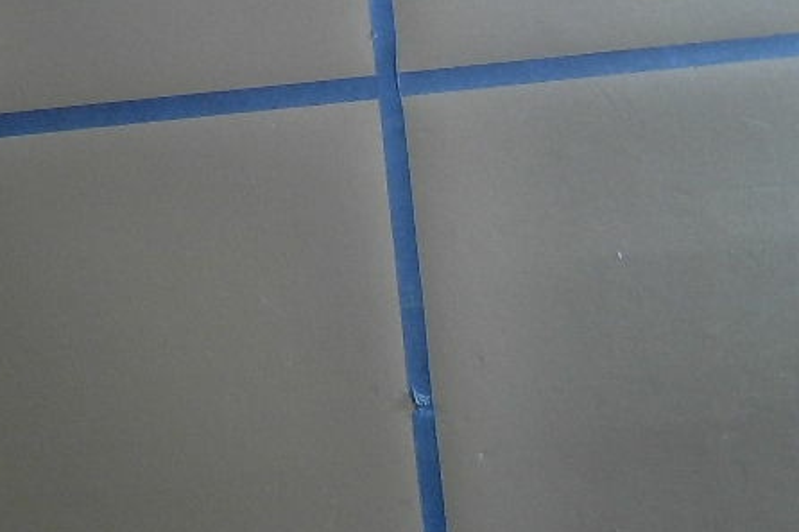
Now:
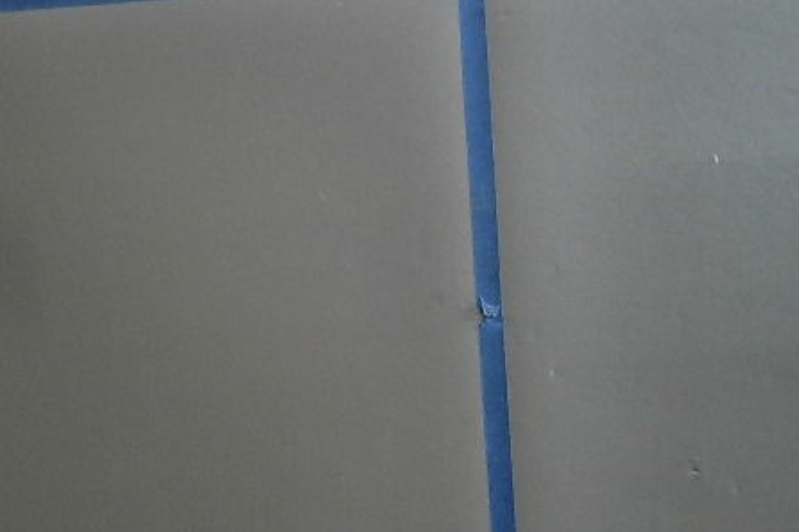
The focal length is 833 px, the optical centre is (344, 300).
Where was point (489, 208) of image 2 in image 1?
[417, 306]
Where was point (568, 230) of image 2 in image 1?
[490, 323]
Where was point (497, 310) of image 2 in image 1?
[428, 399]
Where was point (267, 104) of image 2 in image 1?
[210, 217]
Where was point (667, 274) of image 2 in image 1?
[581, 361]
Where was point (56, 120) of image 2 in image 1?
[14, 238]
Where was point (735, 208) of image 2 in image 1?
[640, 299]
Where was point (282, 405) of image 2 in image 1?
[231, 495]
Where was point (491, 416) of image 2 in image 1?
[427, 498]
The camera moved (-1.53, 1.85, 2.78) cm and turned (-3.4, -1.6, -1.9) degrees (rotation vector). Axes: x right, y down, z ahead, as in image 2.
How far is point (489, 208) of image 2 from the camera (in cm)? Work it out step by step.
Same point in image 1: (417, 306)
Lens distortion: small
Corrected for the turn = (417, 306) rotated by (3.4, 1.6, 1.9) degrees = (441, 259)
Parallax in y = 259 - 208 = 51 px
Pixels from centre = 259 - 300 = -41 px
Depth = (focal length · move down - pixels from centre · move ahead) / parallax = (833 · 1.85 - (-41) · 2.78) / 51 = (1541.05 - (-113.98)) / 51 = 1655.03 / 51 = 32.5 cm
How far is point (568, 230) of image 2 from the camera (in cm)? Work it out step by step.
Same point in image 1: (490, 323)
Lens distortion: small
Corrected for the turn = (490, 323) rotated by (3.4, 1.6, 1.9) degrees = (514, 279)
Parallax in x = 514 - 568 = -54 px
Pixels from centre = 514 - 344 = 170 px
Depth = (focal length · move right - pixels from centre · move ahead) / parallax = (833 · (-1.53) - 170 · 2.78) / (-54) = (-1274.49 - 472.6) / (-54) = -1747.09 / (-54) = 32.4 cm
